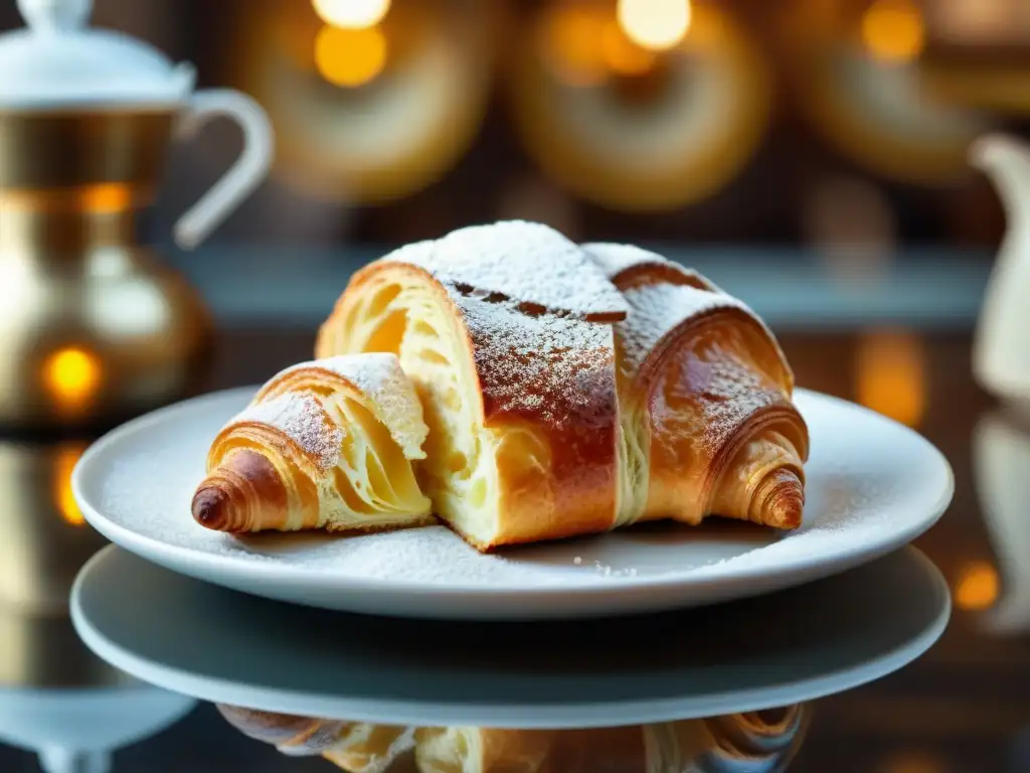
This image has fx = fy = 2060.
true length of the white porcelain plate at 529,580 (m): 0.19
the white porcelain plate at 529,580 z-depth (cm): 46
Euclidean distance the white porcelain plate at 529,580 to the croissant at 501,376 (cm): 5
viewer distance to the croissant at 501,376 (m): 0.49
